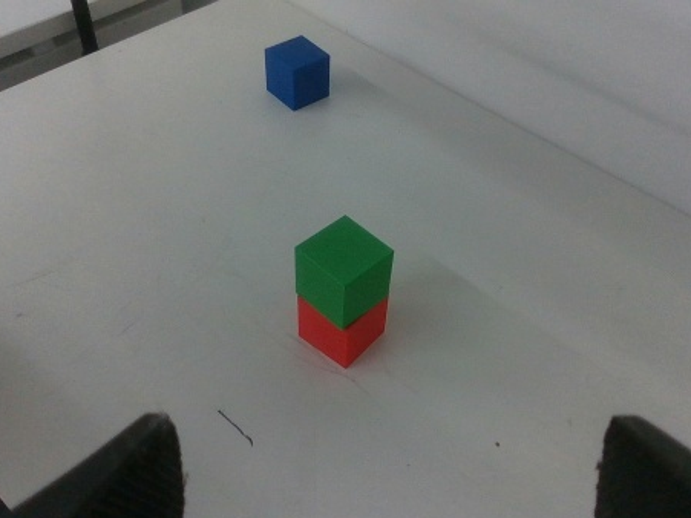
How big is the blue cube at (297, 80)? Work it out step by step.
Real span ≈ 7.7 cm
Edge pixels: (297, 37), (297, 109)
Apparent span = 109 - 37 = 72 px
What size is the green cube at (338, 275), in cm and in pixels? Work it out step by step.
Real span ≈ 6.7 cm
Edge pixels: (313, 304), (372, 236)
Apparent span = √((372 - 313)² + (304 - 236)²) = 90 px
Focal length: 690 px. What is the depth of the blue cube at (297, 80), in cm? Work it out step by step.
Depth = focal length × real span / apparent span = 690 × 7.7 / 72 = 73.8 cm
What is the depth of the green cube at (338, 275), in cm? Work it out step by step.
Depth = focal length × real span / apparent span = 690 × 6.7 / 90 = 51.4 cm
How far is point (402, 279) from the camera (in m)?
0.60
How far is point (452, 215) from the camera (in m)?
0.66
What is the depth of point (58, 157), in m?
0.68
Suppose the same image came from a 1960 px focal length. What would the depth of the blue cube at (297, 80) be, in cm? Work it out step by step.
Depth = focal length × real span / apparent span = 1960 × 7.7 / 72 = 209.6 cm
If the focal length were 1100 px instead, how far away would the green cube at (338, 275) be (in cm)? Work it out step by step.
Depth = focal length × real span / apparent span = 1100 × 6.7 / 90 = 81.9 cm
